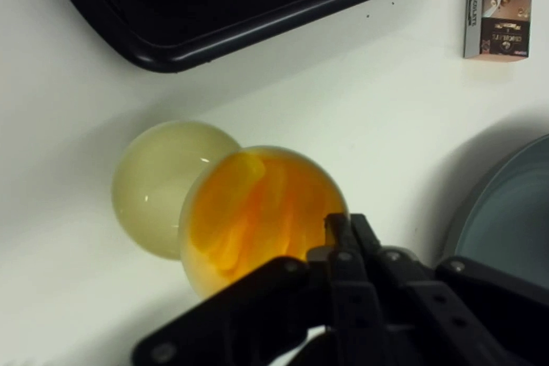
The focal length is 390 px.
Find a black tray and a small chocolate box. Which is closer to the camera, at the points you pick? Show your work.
Black tray: at (230, 34), depth: about 22.4 cm
Small chocolate box: at (506, 31), depth: about 30.4 cm
Comparison: 22.4 < 30.4
Answer: black tray
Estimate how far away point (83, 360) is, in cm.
25.7
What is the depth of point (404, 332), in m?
0.096
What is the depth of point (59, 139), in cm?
23.5
